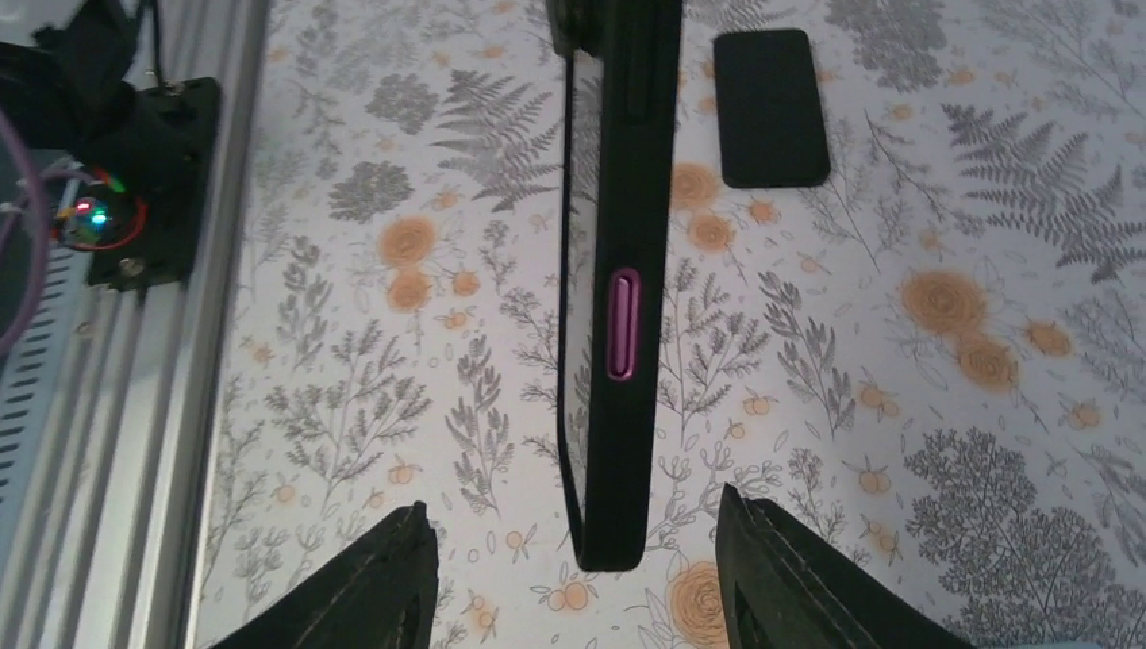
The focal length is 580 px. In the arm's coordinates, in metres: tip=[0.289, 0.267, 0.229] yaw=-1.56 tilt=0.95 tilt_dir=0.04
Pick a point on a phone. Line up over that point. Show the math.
Phone: at (623, 310)
Going straight down, the gripper lands at: (591, 548)
Error right in the image: about 0.007 m
Error up in the image: about 0.033 m
Image right, in the arm's axes = (cos(yaw), sin(yaw)) = (cos(-1.56), sin(-1.56)) = (0.011, -1.000)
Image up, in the arm's axes = (-sin(yaw), cos(yaw)) = (1.000, 0.011)
Move = error right * image right + error up * image up = 0.007 * (0.011, -1.000) + 0.033 * (1.000, 0.011) = (0.033, -0.007) m
New position = tip + move = (0.289, 0.267) + (0.033, -0.007) = (0.322, 0.260) m
Distance to move = sqrt(0.033^2 + (-0.007)^2) = 0.034 m
Lined up already (within 0.02 m)? 0.034 >= 0.02, so no
